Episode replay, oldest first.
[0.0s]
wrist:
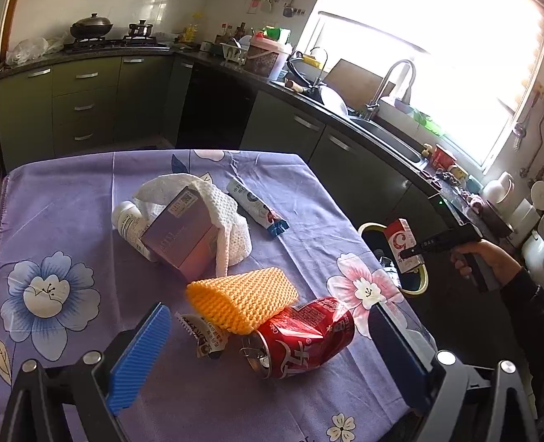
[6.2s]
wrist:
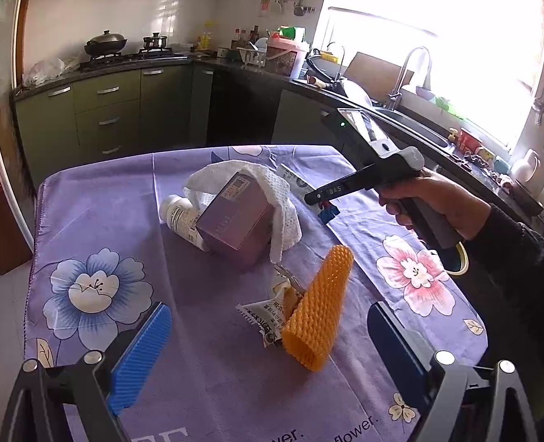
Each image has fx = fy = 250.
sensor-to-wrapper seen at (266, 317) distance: 9 inches
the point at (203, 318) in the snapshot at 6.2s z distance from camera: 10 inches
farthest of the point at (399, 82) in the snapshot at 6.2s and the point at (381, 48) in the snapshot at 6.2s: the point at (381, 48) in the snapshot at 6.2s
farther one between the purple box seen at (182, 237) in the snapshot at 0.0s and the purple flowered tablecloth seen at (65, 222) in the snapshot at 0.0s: the purple flowered tablecloth
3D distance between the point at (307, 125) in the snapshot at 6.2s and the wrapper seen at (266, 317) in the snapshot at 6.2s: 42 inches
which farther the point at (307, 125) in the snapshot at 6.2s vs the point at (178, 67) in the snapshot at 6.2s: the point at (178, 67) in the snapshot at 6.2s
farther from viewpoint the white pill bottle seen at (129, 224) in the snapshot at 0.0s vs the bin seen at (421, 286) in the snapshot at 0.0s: the bin
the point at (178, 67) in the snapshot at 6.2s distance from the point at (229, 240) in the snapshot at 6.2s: 70 inches
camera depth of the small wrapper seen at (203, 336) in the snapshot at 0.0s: 9 inches
